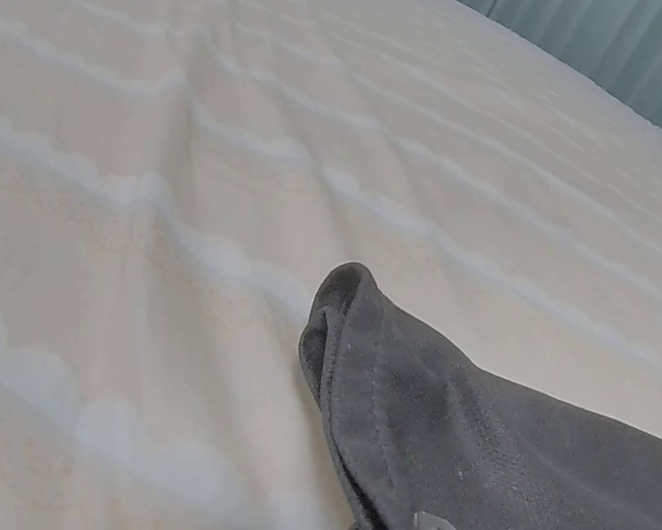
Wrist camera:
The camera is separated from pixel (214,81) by 9 in.
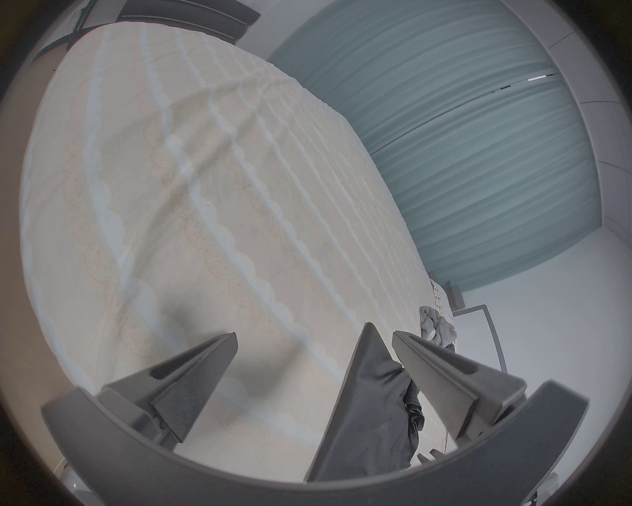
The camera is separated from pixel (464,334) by 42 in.
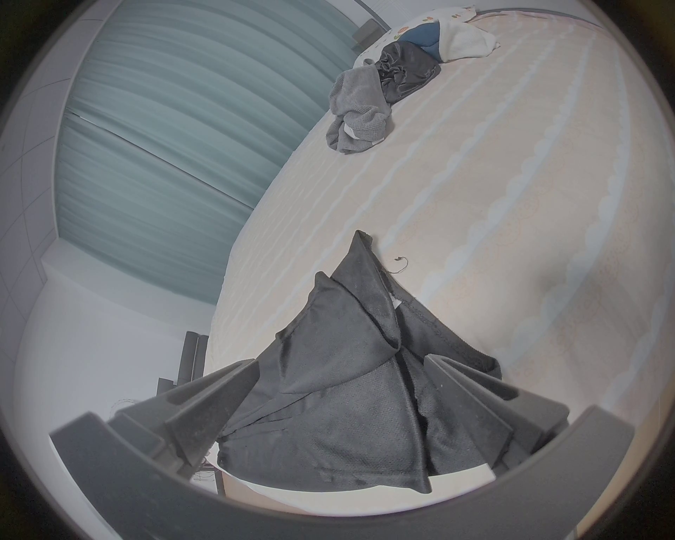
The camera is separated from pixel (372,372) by 5 in.
